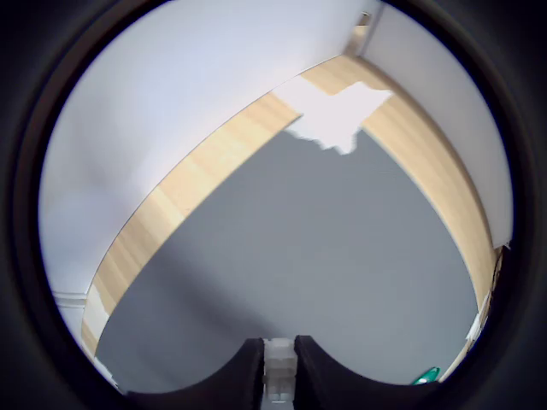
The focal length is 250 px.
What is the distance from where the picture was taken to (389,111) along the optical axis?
0.169 metres

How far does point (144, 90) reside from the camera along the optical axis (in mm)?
67

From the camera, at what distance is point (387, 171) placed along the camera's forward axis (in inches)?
6.03

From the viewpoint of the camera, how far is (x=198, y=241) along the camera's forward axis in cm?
13.3

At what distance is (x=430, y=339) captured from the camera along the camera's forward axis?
124 mm

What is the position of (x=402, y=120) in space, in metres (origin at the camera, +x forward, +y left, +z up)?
(0.168, -0.113, 0.082)

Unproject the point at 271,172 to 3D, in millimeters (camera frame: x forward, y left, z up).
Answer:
(145, 3, 24)

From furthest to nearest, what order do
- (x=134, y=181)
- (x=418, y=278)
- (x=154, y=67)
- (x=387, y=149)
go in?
(x=387, y=149), (x=418, y=278), (x=134, y=181), (x=154, y=67)

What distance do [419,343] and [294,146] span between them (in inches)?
7.49

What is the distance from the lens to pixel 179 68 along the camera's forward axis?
0.243ft

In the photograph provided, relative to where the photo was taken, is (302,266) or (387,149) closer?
(302,266)

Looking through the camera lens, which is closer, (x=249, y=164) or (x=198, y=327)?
(x=198, y=327)

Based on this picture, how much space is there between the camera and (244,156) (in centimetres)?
14.7

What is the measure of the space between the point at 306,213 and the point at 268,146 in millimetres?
48

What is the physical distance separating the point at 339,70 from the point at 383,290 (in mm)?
188

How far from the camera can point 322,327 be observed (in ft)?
0.415

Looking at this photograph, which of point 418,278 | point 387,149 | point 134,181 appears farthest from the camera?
point 387,149

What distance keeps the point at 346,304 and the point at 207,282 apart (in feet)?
0.273

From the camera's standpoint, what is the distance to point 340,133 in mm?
156

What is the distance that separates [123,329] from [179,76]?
0.166 m

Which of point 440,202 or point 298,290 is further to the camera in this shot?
point 440,202

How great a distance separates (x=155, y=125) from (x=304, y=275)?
0.115 meters

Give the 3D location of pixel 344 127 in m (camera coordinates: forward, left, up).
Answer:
(0.158, -0.049, 0.060)
